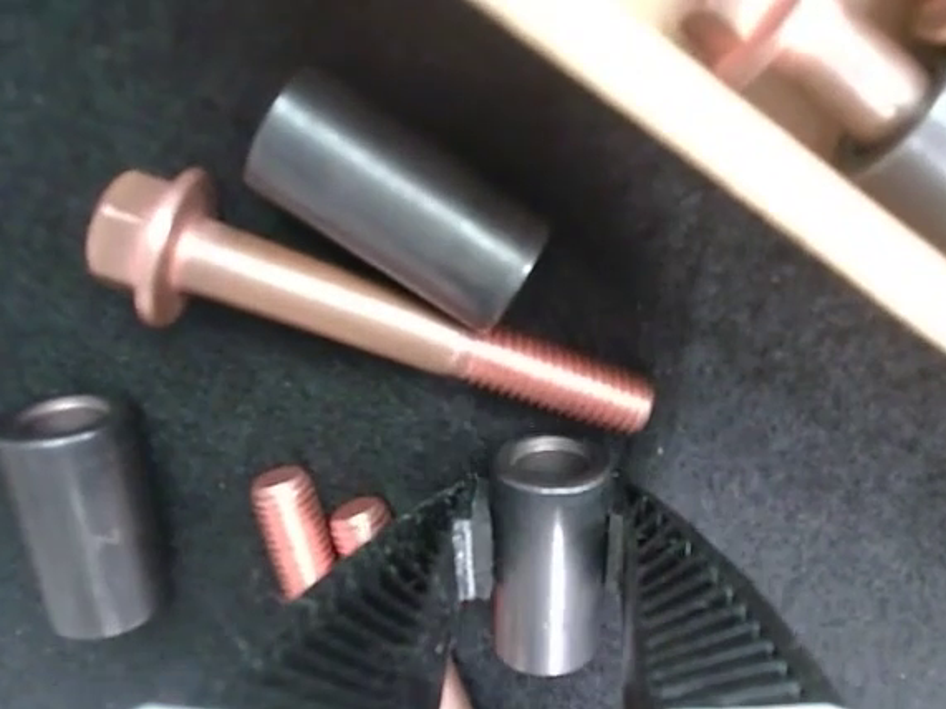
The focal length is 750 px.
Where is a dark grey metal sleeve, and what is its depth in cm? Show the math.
Pixel: (550, 564)
Edge pixels: (556, 436), (556, 676)
Span in pixels = 676 - 436 = 240 px
Physical span ≈ 3.8 cm
Distance from the camera = focal length * physical span / span in pixels = 750 * 3.8 / 240 = 11.9 cm
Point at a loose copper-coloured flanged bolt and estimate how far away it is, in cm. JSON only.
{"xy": [365, 308], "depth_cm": 11.0}
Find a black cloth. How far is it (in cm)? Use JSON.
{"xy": [829, 497], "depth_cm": 12.8}
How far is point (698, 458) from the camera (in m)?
0.126
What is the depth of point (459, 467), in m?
0.129
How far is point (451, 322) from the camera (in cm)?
11.2
